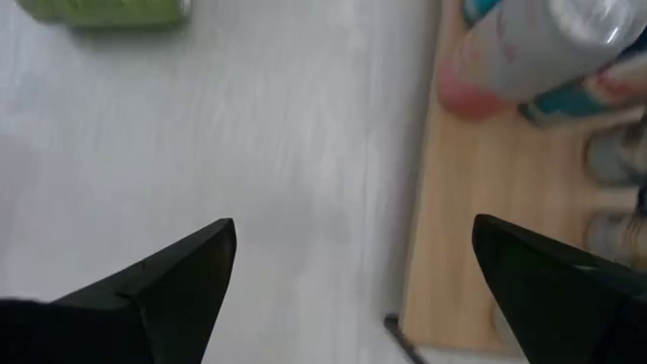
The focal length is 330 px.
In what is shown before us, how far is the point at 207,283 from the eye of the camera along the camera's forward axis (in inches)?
3.30

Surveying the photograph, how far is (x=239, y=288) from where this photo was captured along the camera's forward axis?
30.2cm

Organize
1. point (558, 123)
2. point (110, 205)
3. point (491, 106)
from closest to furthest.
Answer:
point (491, 106)
point (558, 123)
point (110, 205)

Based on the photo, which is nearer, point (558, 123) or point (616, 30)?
point (616, 30)

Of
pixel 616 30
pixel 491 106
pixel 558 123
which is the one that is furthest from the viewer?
pixel 558 123

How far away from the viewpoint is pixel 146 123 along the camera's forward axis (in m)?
0.307

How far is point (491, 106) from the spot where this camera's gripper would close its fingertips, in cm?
19.2

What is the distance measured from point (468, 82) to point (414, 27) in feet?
0.430

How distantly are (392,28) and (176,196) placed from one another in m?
0.272

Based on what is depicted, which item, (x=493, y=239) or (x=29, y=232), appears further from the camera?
(x=29, y=232)

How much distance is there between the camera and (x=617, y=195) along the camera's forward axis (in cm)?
28.9

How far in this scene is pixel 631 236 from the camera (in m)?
0.241

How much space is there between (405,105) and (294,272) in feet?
0.649

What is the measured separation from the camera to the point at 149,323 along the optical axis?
60mm

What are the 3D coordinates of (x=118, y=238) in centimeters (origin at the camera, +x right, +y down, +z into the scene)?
(-18.5, 5.1, 29.6)

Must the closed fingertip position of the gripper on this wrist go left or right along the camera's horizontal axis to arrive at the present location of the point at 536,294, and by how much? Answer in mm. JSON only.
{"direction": "right", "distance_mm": 43}

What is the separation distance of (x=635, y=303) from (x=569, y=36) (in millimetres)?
153

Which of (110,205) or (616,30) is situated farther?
(110,205)

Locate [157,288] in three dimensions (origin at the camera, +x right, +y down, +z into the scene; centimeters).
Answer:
(-3.1, 2.1, 6.2)

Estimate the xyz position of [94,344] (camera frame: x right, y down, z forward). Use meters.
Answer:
(-0.033, 0.024, 0.048)

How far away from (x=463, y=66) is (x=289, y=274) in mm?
229

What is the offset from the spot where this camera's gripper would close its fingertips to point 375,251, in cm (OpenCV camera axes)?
(4.2, 4.9, 20.7)

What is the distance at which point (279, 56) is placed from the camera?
323 mm

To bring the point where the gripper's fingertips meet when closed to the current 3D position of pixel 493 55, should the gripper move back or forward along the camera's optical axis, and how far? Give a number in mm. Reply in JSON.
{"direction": "forward", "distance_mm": 93}

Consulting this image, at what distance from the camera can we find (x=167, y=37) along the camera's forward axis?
0.315 meters

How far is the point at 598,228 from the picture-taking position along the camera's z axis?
0.270 metres

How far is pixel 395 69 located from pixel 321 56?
7.6cm
